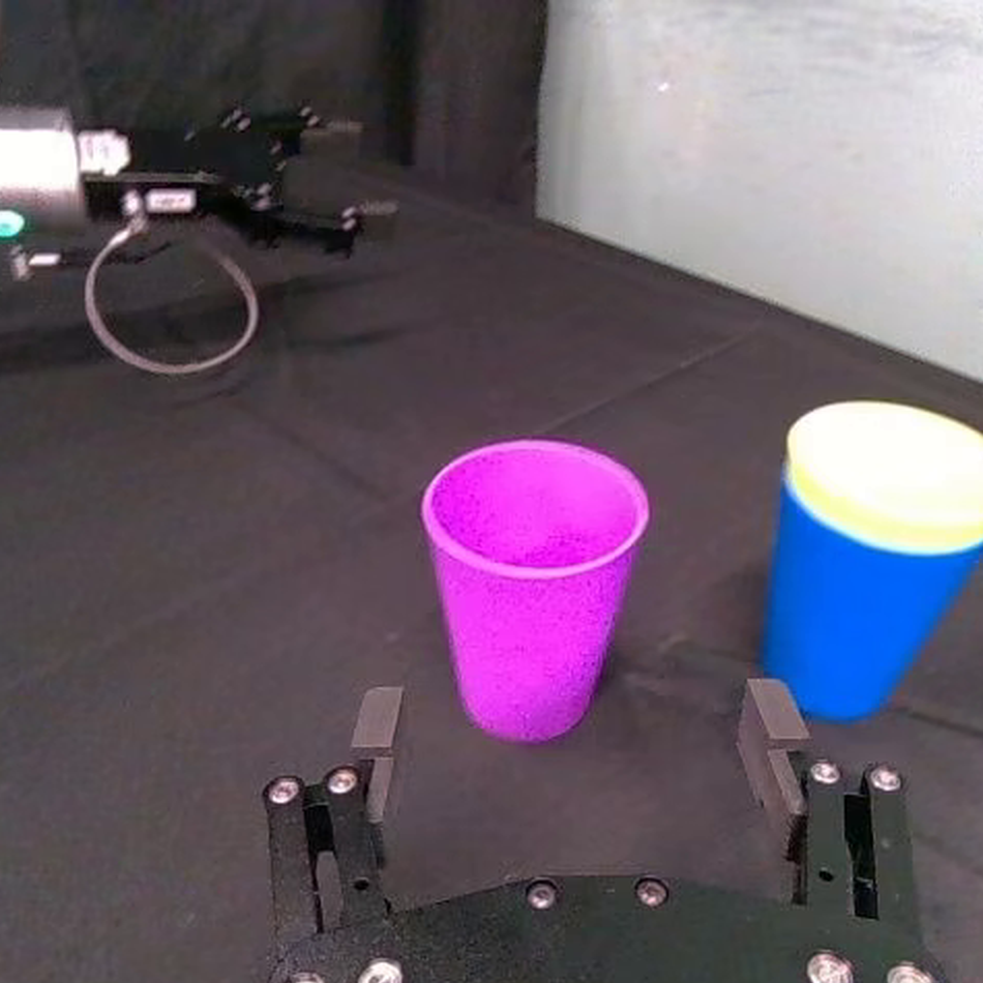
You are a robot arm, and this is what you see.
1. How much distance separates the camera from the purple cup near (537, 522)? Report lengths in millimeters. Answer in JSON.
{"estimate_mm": 274}
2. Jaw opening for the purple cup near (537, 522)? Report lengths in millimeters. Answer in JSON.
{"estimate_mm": 56}
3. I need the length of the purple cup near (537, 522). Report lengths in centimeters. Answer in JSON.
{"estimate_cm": 9.4}
